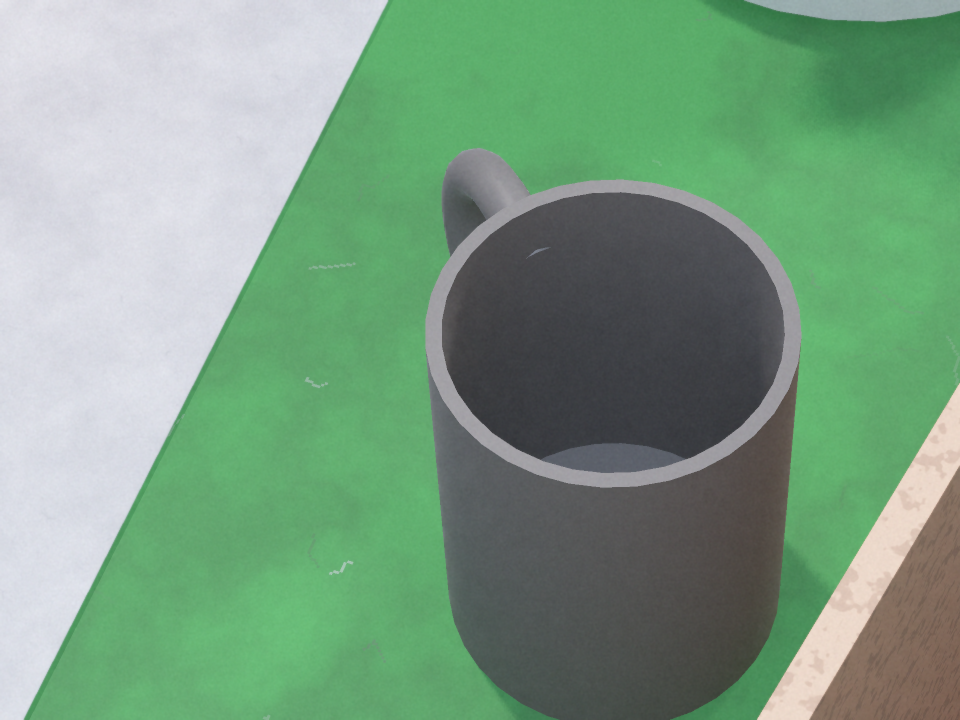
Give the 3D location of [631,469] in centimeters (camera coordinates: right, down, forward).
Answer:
(3.2, 2.3, 63.1)

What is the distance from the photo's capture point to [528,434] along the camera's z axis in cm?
62.3

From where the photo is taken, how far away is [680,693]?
595mm

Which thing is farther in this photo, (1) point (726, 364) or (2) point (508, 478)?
(1) point (726, 364)

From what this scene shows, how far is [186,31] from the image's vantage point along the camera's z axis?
185.3 centimetres

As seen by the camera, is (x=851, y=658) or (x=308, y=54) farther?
(x=308, y=54)

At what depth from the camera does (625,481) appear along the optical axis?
0.53 meters

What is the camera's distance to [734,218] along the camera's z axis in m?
0.56

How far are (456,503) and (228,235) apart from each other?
121.0cm

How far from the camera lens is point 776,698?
413mm

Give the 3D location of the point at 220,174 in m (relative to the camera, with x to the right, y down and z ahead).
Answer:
(-0.154, -0.110, 1.789)

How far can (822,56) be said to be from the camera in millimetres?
698

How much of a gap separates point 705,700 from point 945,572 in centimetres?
14.7

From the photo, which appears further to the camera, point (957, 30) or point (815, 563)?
point (957, 30)

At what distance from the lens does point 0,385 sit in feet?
5.61

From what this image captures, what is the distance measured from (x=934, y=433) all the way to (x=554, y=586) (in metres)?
0.14

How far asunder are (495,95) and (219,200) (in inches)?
43.08
